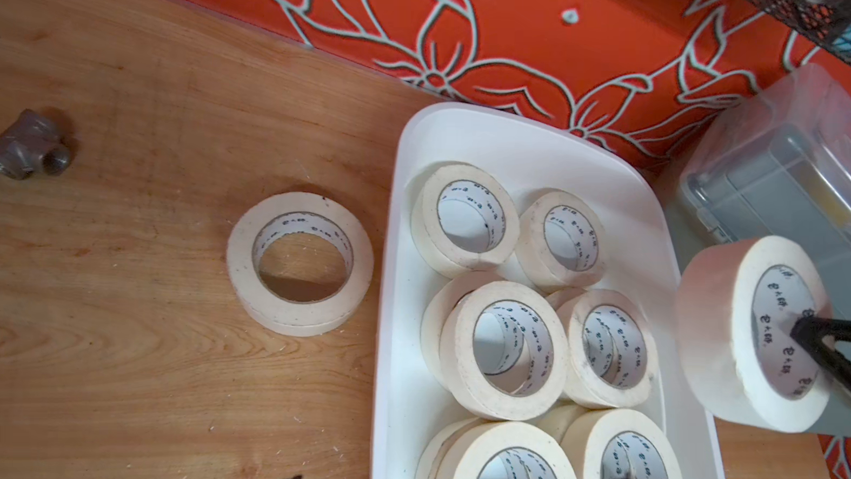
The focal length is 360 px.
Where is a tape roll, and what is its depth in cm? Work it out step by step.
Pixel: (750, 285)
Endpoints: (753, 240), (753, 425)
Size in the image = 425 - 240 = 185 px
Actual size ~ 11.0 cm
Depth = focal length * actual size / size in the image = 360 * 11.0 / 185 = 21.4 cm
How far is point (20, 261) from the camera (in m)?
0.266
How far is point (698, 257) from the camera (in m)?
0.262
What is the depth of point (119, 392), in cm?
26.6
